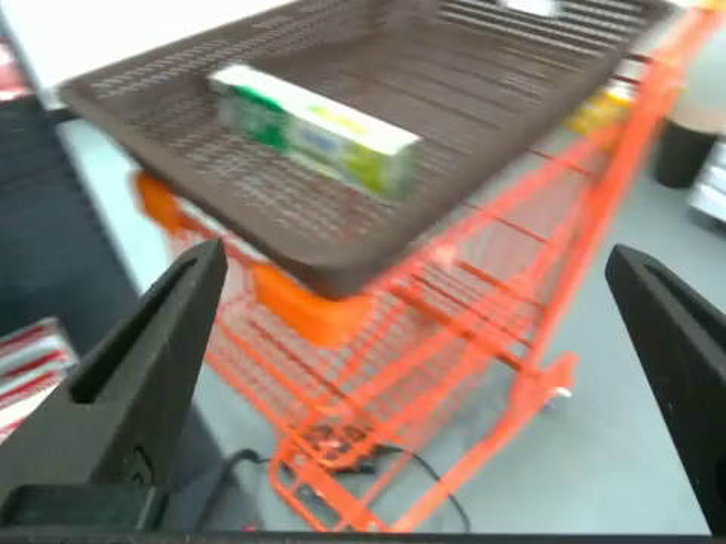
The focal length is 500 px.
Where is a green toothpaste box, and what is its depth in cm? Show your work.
Position in the image: (342, 142)
Endpoints: (298, 160), (324, 97)
Size in the image = sqrt((324 - 298)^2 + (160 - 97)^2) = 68 px
Actual size: about 5.8 cm
Distance from the camera = focal length * actual size / size in the image = 500 * 5.8 / 68 = 42.6 cm
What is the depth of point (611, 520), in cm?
96.1
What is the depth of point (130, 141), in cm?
36.7
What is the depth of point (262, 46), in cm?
50.2
